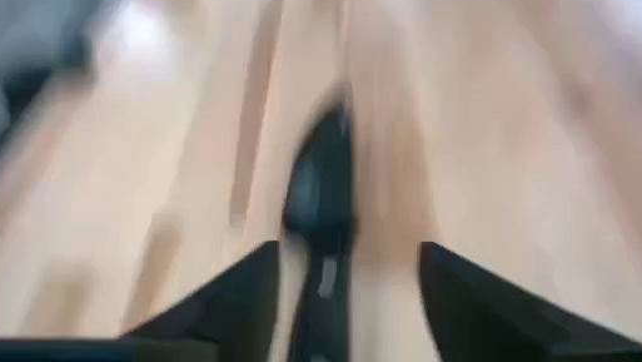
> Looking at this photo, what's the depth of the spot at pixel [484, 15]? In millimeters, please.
332 mm
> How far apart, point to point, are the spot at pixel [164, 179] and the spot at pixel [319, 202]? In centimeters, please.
8.7 cm
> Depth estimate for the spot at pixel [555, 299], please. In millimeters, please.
169 mm
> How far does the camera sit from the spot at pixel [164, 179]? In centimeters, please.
21.8 cm
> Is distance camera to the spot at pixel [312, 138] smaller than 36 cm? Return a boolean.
True
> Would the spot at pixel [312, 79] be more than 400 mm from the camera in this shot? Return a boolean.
False
